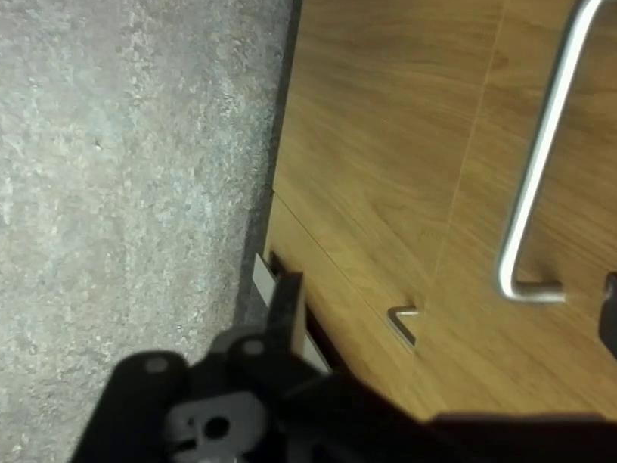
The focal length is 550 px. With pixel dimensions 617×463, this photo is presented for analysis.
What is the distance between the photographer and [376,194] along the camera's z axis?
1.771ft

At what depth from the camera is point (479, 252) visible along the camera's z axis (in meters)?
0.24

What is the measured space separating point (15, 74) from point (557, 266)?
809 millimetres

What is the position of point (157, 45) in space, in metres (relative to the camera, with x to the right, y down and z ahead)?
(-0.223, -0.276, 0.833)

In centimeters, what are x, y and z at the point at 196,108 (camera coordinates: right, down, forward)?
(-17.5, -19.4, 88.5)

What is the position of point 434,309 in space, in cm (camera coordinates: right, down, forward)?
(6.2, 3.8, 26.8)

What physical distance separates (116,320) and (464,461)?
98.3cm

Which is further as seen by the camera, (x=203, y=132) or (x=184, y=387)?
(x=203, y=132)

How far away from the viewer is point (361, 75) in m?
0.58

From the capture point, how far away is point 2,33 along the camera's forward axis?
0.77 metres

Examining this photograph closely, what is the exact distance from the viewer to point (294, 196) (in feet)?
2.50

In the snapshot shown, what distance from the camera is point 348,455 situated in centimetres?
8.2

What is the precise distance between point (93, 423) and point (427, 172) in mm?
396

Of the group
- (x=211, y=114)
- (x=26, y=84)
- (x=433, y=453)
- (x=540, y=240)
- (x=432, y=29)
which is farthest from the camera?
(x=211, y=114)

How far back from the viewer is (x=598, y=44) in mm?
183

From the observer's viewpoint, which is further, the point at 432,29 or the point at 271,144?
the point at 271,144

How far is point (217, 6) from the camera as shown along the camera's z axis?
836 mm

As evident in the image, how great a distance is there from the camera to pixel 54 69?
804 mm

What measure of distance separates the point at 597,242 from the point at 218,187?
808mm

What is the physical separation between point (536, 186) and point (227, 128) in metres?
0.78

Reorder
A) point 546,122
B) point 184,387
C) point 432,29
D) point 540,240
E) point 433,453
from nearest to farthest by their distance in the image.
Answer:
1. point 433,453
2. point 184,387
3. point 546,122
4. point 540,240
5. point 432,29

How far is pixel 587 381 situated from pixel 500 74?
0.12m

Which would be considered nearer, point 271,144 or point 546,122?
point 546,122
